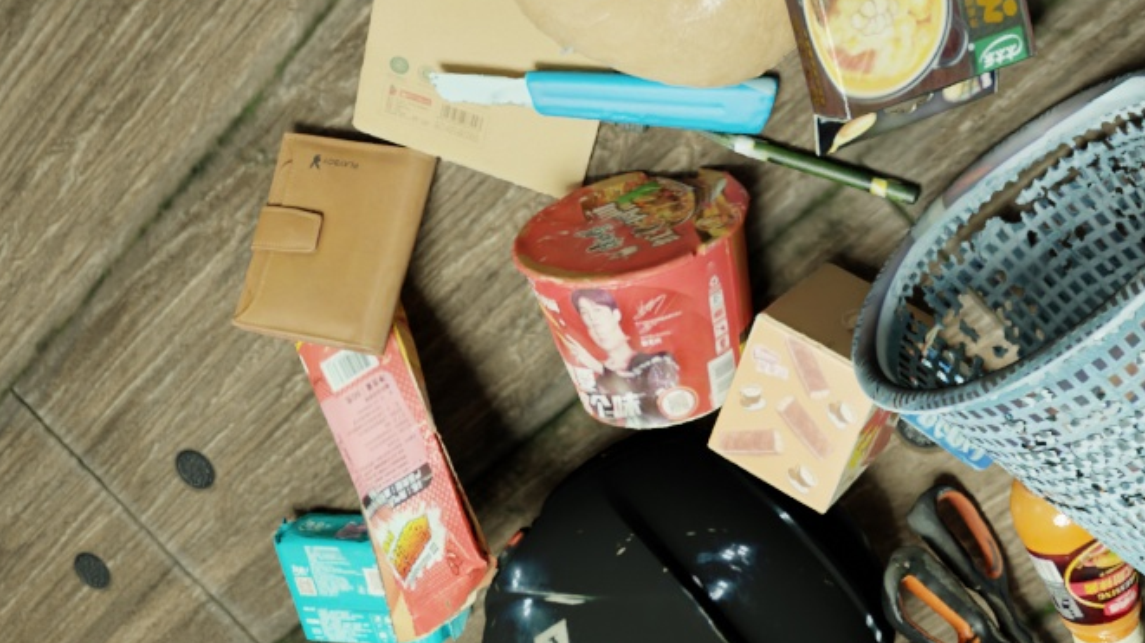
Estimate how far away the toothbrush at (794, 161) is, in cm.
91.4
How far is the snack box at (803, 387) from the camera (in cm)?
89.0
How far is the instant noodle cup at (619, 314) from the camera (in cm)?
91.6
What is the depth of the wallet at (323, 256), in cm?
99.3
